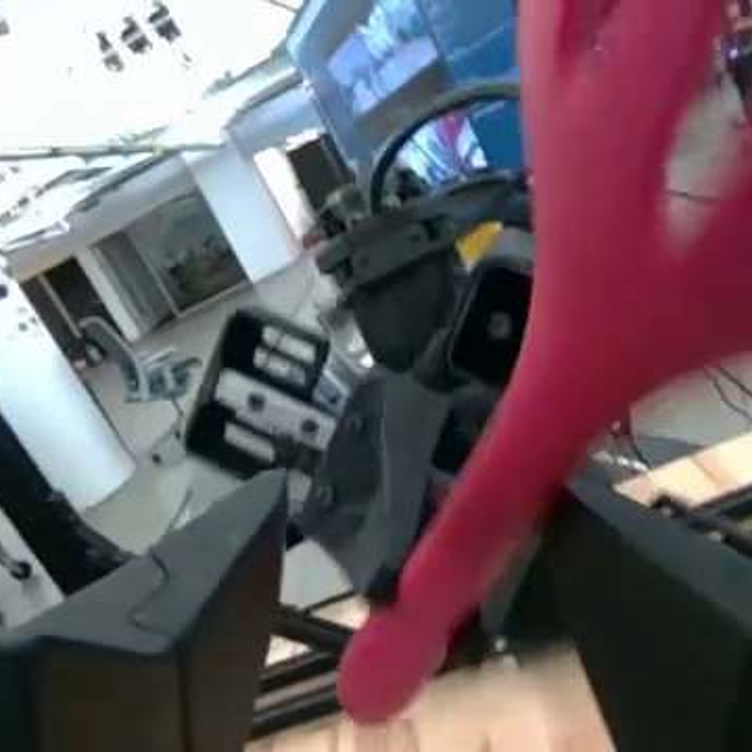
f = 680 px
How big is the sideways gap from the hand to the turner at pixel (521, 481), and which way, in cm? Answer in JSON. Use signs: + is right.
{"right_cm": 1.6}

